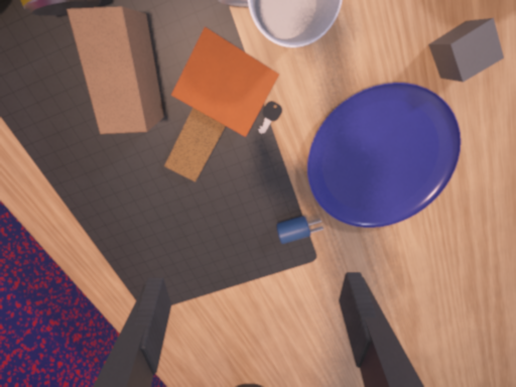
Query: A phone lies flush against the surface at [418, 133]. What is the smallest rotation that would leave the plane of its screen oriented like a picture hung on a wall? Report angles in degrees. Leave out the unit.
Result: 90
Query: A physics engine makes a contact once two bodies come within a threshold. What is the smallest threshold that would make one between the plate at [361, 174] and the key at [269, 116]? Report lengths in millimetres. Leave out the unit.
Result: 47
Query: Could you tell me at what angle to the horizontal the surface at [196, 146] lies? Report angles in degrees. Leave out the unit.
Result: 0
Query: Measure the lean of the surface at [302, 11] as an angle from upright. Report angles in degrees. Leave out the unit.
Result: 90
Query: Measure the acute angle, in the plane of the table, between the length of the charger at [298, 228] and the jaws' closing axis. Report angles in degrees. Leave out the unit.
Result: 17
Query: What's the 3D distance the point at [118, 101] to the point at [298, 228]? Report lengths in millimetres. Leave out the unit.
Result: 254
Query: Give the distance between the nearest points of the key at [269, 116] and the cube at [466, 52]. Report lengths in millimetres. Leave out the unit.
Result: 172
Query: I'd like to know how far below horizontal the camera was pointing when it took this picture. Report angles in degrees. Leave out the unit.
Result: 64
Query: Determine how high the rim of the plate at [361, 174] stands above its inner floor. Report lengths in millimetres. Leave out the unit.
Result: 10
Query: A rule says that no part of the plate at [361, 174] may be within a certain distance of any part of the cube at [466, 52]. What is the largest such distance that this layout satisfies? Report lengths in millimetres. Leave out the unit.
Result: 17
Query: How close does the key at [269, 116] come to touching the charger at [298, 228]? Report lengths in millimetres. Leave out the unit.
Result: 125
